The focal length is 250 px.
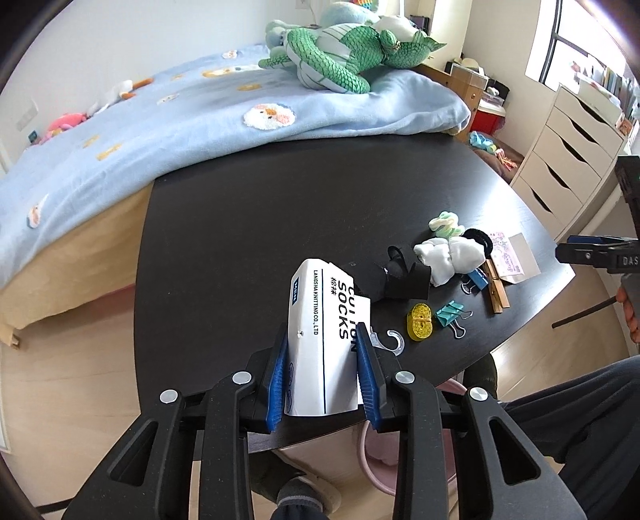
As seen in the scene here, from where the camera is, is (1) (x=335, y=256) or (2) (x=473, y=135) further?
(2) (x=473, y=135)

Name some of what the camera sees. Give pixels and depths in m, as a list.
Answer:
- black table (247, 225): 0.257 m
- white cardboard sock package (325, 339): 0.097 m

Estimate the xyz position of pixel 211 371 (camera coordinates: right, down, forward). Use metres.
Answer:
(-0.091, 0.081, 0.174)

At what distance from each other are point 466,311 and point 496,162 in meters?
1.236

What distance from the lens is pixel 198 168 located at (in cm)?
31.9

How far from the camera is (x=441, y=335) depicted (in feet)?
0.646

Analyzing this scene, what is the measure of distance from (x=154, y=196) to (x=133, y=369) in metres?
0.528

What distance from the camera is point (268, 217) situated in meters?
0.264

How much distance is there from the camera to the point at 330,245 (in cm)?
24.5

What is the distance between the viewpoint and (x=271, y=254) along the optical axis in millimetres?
237

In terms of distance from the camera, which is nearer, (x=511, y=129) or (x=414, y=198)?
(x=414, y=198)

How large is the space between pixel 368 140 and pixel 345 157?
78mm

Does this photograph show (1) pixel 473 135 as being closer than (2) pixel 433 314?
No

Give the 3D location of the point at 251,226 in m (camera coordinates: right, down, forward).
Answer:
(-0.077, -0.048, 0.256)

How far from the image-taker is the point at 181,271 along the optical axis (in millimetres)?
223

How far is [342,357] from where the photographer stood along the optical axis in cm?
10.0

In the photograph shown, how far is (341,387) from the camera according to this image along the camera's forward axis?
93 millimetres

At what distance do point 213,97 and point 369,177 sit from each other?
489 mm
